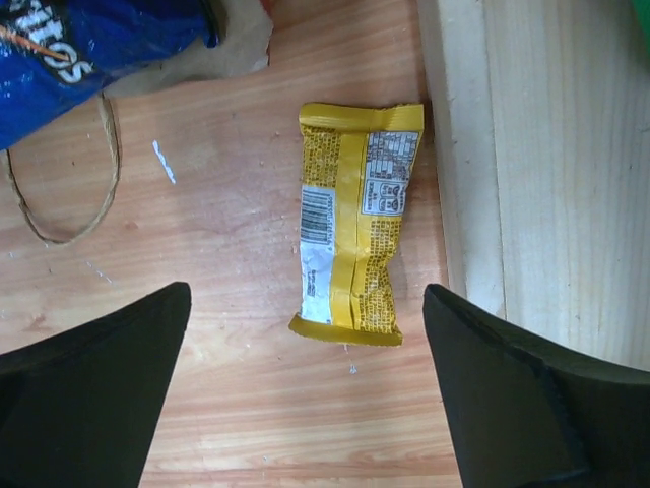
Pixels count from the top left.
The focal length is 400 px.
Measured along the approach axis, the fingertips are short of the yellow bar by 51 millimetres.
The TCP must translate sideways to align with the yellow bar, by 24 millimetres right.
